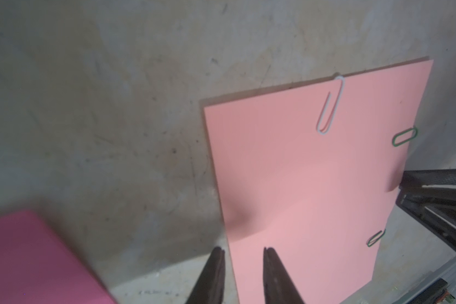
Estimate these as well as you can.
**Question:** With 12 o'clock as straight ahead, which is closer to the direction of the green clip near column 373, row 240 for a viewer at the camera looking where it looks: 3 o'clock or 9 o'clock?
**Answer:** 3 o'clock

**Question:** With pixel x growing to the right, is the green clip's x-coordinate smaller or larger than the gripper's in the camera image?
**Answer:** larger

